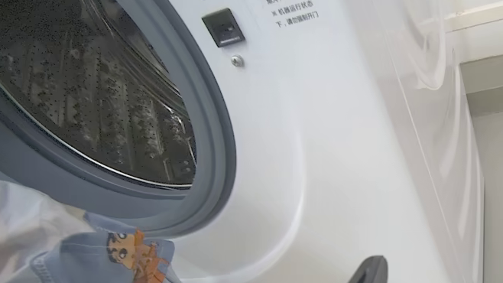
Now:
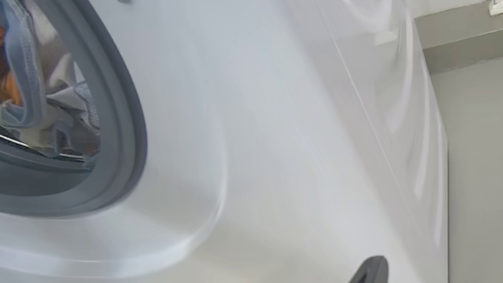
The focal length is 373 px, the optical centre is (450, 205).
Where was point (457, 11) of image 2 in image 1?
[496, 60]
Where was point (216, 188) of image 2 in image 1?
[289, 220]
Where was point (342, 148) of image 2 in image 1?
[405, 192]
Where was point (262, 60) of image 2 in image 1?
[349, 117]
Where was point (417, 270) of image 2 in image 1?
out of view
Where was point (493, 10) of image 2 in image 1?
out of view
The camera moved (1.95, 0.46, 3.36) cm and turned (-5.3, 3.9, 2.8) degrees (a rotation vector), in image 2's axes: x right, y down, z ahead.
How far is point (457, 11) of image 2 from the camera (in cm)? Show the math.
Match in image 1: (496, 60)
Lens distortion: small
With the camera's turn undone = (496, 60) rotated by (5.3, -3.9, -2.8) degrees = (464, 18)
Disparity in x = 464 - 457 = 7 px, too small to triangulate
Depth by eye: about 105.1 cm
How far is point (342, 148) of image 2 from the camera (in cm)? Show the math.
Match in image 1: (405, 192)
Lens distortion: small
With the camera's turn undone = (405, 192) rotated by (5.3, -3.9, -2.8) degrees = (377, 160)
Disparity in x = 377 - 342 = 35 px
Pixels from centre = 377 - 450 = -73 px
Depth = (focal length * move right - pixels from centre * move ahead) / disparity = (373 * 1.95 - (-73) * 3.36) / 35 = (727.35 - (-245.28)) / 35 = 972.63 / 35 = 27.8 cm
